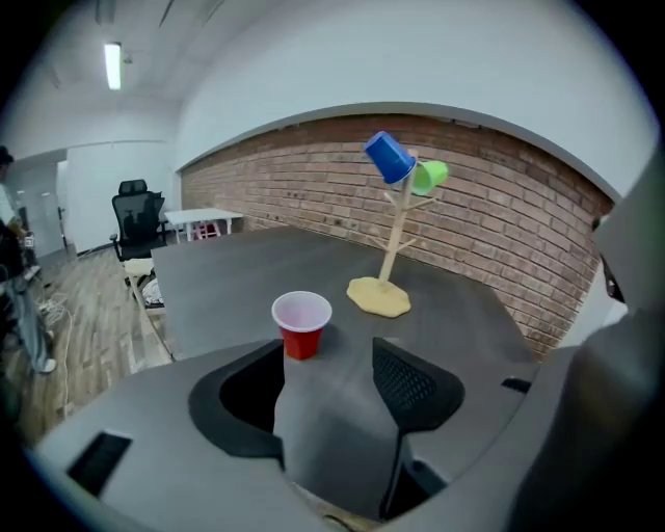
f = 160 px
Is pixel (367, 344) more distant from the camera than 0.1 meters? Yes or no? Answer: Yes
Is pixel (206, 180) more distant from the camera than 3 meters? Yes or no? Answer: No
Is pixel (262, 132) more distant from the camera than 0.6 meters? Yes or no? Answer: Yes
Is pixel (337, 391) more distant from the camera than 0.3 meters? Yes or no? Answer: No
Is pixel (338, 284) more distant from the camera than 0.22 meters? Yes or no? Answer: Yes
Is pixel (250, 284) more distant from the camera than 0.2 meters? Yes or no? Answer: Yes
